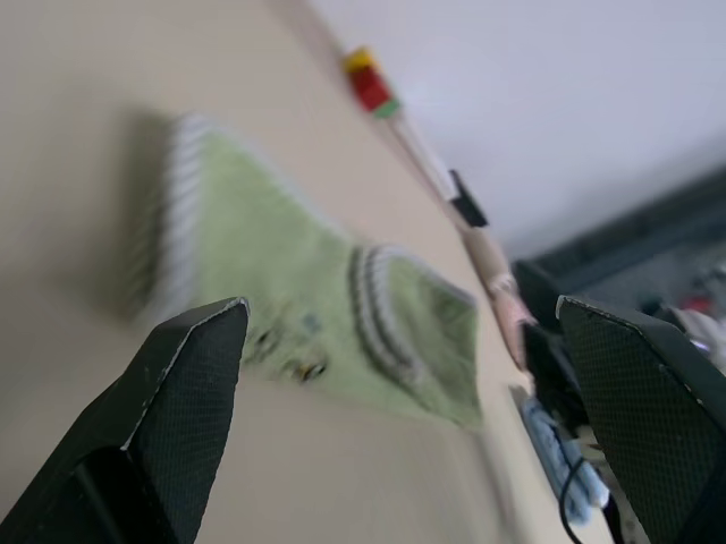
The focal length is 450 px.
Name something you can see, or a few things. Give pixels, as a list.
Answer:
- towel (295, 283)

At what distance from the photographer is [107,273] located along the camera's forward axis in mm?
135

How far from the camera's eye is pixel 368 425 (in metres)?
0.229

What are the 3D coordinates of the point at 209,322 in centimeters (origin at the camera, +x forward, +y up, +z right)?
(8.1, -0.9, -2.8)

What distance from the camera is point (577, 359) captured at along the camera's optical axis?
0.311ft

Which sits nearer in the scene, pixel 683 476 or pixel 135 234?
pixel 683 476

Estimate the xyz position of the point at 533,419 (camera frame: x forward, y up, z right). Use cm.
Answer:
(55.6, -18.3, 21.3)

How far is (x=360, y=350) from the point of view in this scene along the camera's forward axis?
0.838 feet

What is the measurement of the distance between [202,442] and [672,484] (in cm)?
7.4

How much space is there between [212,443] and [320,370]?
0.131 metres

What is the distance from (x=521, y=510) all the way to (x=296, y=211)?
1.051ft

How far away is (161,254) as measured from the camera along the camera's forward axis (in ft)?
0.495

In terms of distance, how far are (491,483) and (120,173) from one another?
1.097ft

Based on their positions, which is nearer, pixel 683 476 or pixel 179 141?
pixel 683 476

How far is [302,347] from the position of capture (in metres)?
0.206

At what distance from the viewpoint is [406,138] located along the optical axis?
2.502 ft

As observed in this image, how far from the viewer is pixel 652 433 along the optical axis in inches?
2.74

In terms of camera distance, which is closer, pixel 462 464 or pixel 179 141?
pixel 179 141
